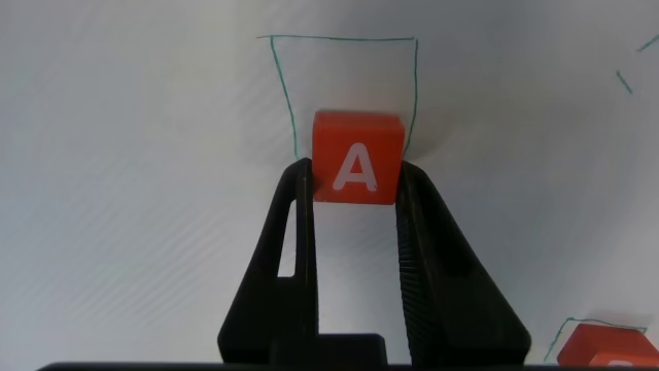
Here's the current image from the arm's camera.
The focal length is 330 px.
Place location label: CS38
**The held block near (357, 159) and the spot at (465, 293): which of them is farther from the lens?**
held block near (357, 159)

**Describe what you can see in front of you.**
My two black gripper fingers are around a red block with a white letter A on it, above a pale surface. Thin green lines are drawn on the surface around and beyond the block. Another red block is partly visible in the bottom right corner.

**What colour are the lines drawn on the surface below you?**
The lines are green.

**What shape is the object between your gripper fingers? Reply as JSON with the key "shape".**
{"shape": "cube"}

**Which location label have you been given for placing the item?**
CS38

